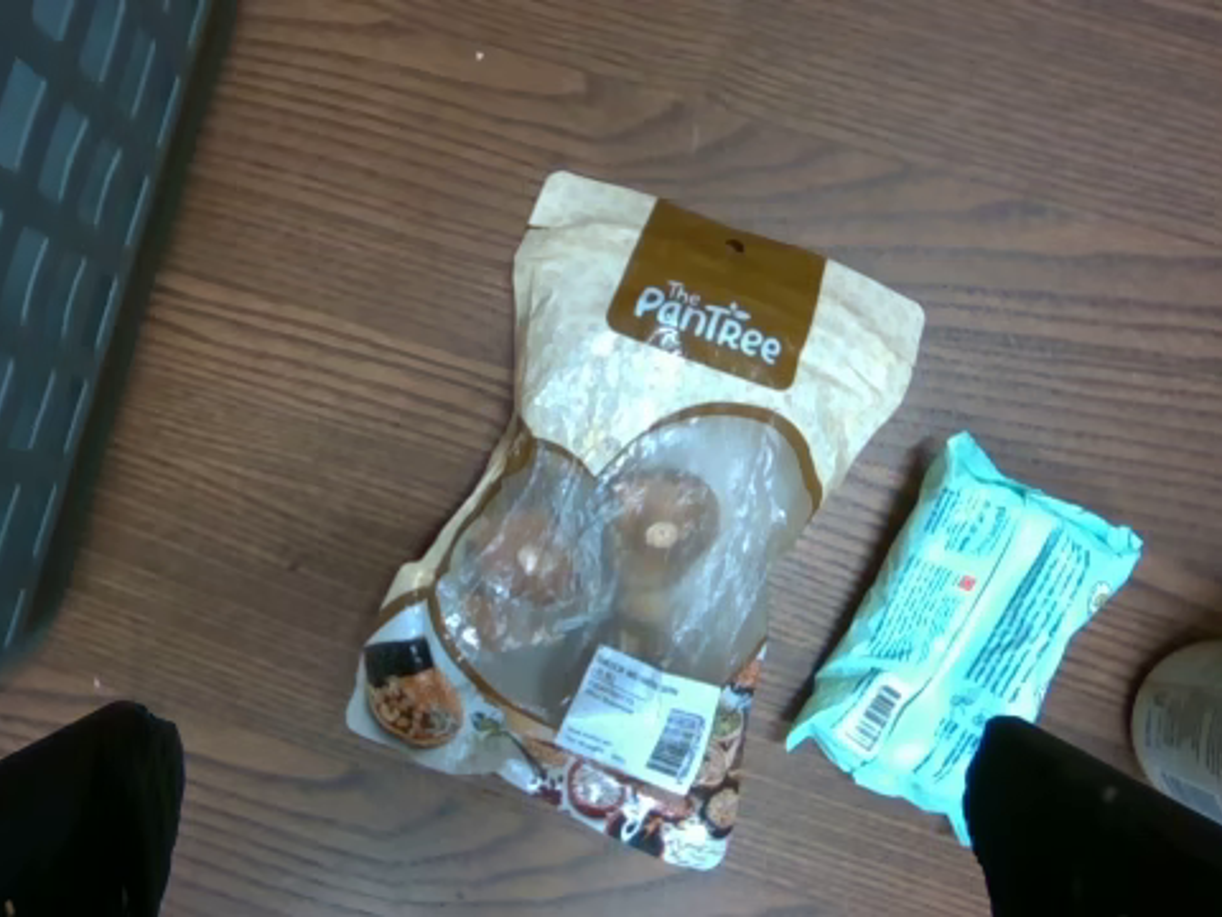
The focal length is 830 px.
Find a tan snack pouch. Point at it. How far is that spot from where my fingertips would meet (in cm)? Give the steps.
Where the fingertips would meet: pixel (557, 753), depth ≈ 9.5 cm
Tan snack pouch: pixel (558, 666), depth ≈ 28.3 cm
Forward = object depth - fingertip depth = 28.3 - 9.5 = 18.8 cm
Right of the fingertips ≈ -0.1 cm
Down from the fingertips ≈ 3.6 cm
Straight-line distance = √(forward² + right² + down²) = √(18.8² + (-0.1)² + 3.6²) = 19.1 cm
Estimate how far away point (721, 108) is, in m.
0.326
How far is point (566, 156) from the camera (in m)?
0.325
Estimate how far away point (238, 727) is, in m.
0.315
